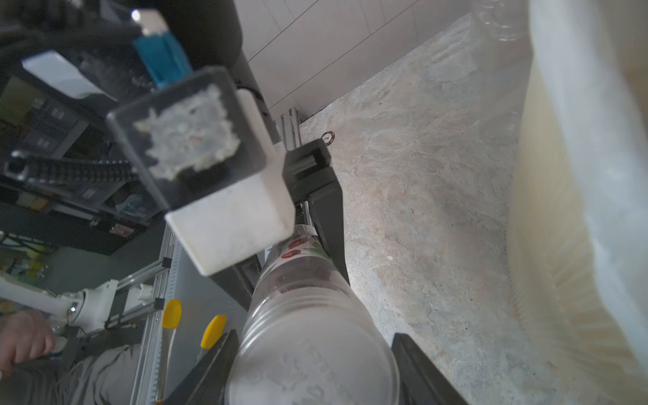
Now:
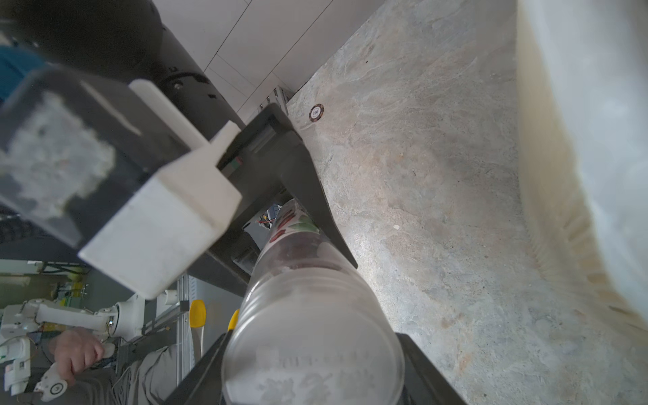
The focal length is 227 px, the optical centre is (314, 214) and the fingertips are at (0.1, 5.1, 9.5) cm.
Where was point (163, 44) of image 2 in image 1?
[238, 59]
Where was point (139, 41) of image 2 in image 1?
[217, 49]
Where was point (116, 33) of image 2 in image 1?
[198, 37]
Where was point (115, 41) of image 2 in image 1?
[194, 44]
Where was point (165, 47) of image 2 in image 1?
[238, 62]
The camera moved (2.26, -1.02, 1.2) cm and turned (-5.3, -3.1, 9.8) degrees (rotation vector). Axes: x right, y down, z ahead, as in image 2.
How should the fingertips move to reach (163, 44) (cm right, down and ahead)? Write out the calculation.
In image 1: (238, 59)
Lens distortion: small, but non-square pixels can throw off triangulation
Estimated depth ≈ 13.9 cm
Right of the camera ≈ -9.3 cm
Down from the camera ≈ -9.8 cm
From the fingertips = (right, down, depth) − fingertips = (-9.3, -9.8, 13.9) − (0.1, 5.1, 9.5) = (-9.4, -14.9, 4.4) cm
Would closing now pinch that exact spot? no
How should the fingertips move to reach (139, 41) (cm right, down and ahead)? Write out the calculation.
In image 1: (217, 49)
Lens distortion: small
Without the rotation = (217, 49) rotated by (5.3, 3.1, -9.8) degrees = (195, 39)
Parallax in x = 195 − 139 = 56 px
Pixels from centre = 195 − 314 = -119 px
Depth = (focal length × move right − pixels from centre × move ahead) / parallax = (227 × 2.26 − (-119) × 1.2) / 56 = (513.02 − (-142.8)) / 56 = 655.82 / 56 = 11.7 cm
Right of the camera ≈ -9.0 cm
Down from the camera ≈ -8.4 cm
From the fingertips = (right, down, depth) − fingertips = (-9.0, -8.4, 11.7) − (0.1, 5.1, 9.5) = (-9.1, -13.5, 2.2) cm
Would closing now pinch that exact spot? no
